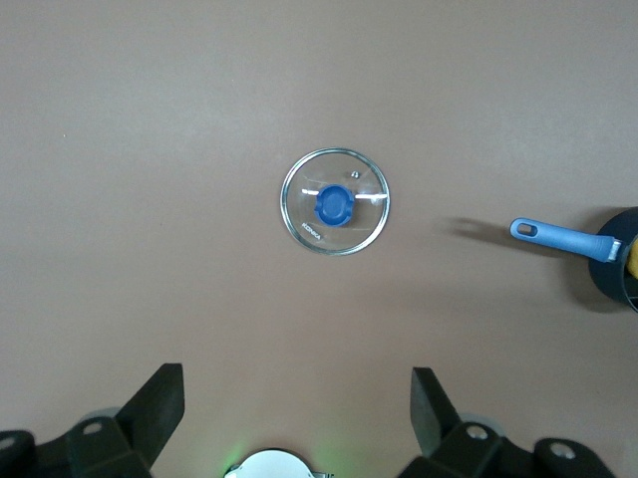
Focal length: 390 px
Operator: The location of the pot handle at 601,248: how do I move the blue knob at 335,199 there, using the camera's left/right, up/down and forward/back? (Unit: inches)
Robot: right by 14.6; down by 2.8; back by 1.1
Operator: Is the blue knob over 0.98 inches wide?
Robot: Yes
